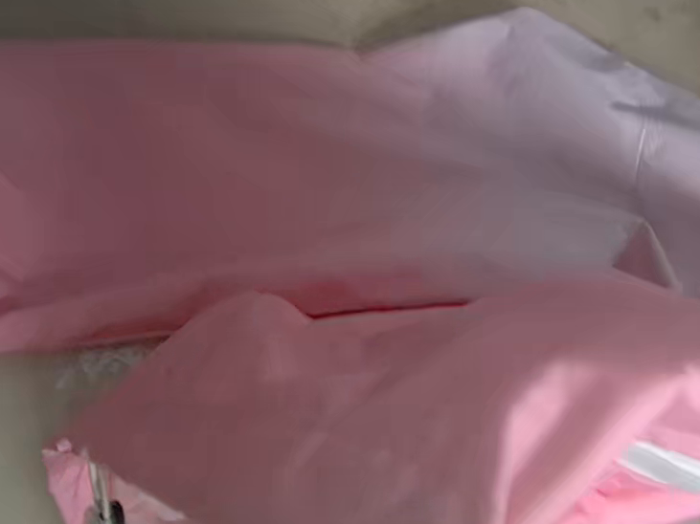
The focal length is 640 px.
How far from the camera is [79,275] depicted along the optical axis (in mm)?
369

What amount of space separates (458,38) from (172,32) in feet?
0.636

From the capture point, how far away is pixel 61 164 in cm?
37.7

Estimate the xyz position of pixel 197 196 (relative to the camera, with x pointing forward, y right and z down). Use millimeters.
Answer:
(397, -84, -37)

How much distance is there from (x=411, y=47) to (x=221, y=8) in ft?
0.421

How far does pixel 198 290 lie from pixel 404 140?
16.3 centimetres

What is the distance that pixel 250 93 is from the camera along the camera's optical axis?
16.59 inches

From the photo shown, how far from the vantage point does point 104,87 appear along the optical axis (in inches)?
15.41

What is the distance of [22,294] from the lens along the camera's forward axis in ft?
1.185

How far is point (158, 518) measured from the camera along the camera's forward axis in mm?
356

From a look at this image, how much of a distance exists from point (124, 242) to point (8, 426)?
0.321ft

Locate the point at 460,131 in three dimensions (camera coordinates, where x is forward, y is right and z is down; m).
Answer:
(0.455, 0.081, -0.089)

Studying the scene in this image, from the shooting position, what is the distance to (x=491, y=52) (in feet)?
1.555

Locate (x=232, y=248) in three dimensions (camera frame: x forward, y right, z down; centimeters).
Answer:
(39.3, -6.4, -0.9)

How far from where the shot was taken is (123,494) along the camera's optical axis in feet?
1.156

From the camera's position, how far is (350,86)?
44.3 cm

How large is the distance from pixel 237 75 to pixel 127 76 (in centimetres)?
6.1

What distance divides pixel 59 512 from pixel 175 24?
0.266 metres
